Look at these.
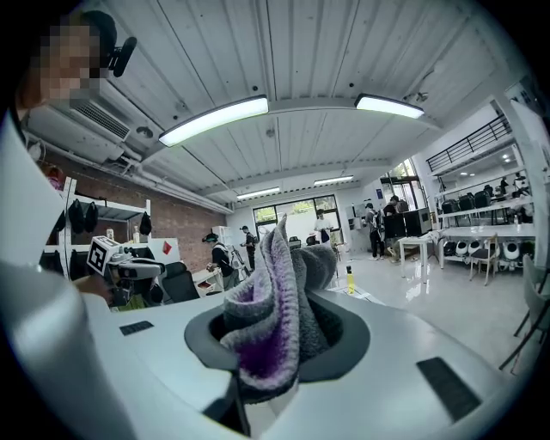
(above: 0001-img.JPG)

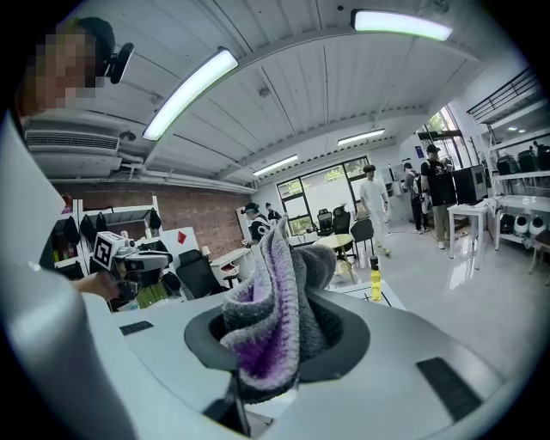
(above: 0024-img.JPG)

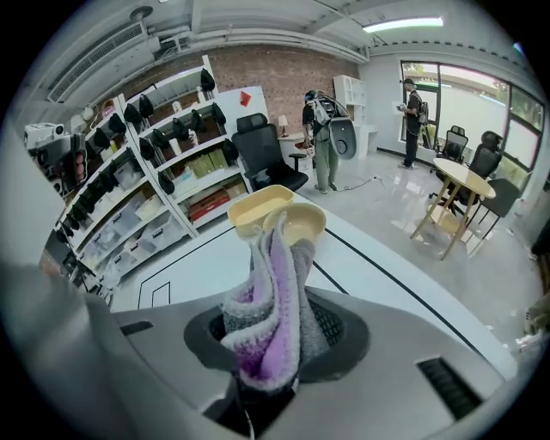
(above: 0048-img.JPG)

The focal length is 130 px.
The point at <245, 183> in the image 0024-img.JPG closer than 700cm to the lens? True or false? True
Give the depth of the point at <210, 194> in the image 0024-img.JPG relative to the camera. About 340cm from the camera.
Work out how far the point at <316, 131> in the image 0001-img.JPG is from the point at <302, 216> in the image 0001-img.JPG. 348cm
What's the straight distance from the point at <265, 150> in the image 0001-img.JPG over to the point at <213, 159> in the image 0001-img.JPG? Around 105cm.
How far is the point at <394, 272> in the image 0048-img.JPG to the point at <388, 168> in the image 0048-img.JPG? The distance is about 315cm.
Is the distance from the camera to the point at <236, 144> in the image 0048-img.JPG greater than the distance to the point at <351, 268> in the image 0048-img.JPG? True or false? True
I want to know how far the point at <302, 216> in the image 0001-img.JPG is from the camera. Somewhere near 519cm.
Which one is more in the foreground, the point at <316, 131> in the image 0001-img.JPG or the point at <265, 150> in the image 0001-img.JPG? The point at <316, 131> in the image 0001-img.JPG is nearer the lens.
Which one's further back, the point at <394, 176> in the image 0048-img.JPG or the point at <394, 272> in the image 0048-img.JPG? The point at <394, 176> in the image 0048-img.JPG is farther.
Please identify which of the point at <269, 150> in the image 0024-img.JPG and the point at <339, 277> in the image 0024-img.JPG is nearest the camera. The point at <339, 277> in the image 0024-img.JPG is nearer the lens.
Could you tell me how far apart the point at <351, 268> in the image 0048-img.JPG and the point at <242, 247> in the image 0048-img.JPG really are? Roughly 23cm.
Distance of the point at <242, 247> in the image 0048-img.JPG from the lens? Depth: 30cm.
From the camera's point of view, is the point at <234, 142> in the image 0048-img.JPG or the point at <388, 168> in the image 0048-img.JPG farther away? The more distant is the point at <388, 168> in the image 0048-img.JPG.
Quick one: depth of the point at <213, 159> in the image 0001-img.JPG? Close to 230cm.
